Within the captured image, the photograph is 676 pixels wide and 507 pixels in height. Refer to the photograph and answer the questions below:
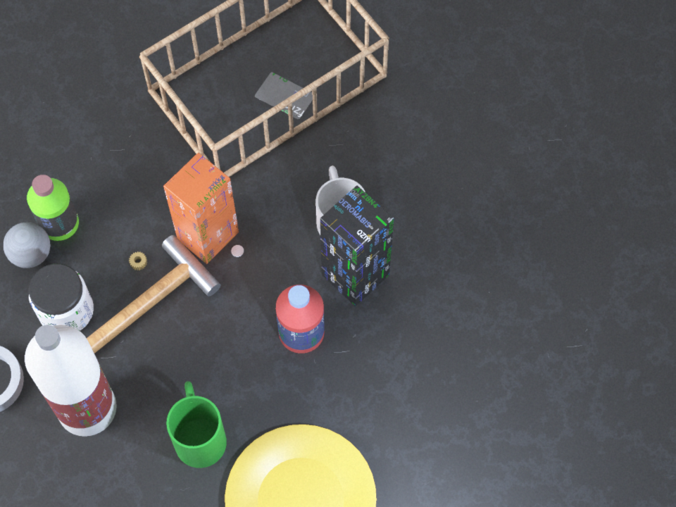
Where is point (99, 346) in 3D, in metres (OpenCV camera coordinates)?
(-0.358, 0.139, 2.107)

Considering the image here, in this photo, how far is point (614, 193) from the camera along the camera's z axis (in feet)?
7.304

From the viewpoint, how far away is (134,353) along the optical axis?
2.121 m

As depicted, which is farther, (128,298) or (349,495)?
(128,298)

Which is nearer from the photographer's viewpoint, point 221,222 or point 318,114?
point 221,222

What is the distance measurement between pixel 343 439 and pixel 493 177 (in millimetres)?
497

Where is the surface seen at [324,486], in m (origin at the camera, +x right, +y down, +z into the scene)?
(-0.019, 0.338, 2.035)

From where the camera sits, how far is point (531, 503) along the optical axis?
202.9 centimetres

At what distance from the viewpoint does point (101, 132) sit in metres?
2.272

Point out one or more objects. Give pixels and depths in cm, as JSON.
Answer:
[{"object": "gear", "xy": [136, 257], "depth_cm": 217.6}]

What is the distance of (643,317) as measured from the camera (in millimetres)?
2143

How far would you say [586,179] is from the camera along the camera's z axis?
223.7cm

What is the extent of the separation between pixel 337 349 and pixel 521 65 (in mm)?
582

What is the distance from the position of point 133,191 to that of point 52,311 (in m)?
0.274

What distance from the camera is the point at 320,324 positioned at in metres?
2.055

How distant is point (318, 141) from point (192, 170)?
0.301 m

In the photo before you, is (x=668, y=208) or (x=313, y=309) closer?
(x=313, y=309)

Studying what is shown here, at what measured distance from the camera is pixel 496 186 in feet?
7.321
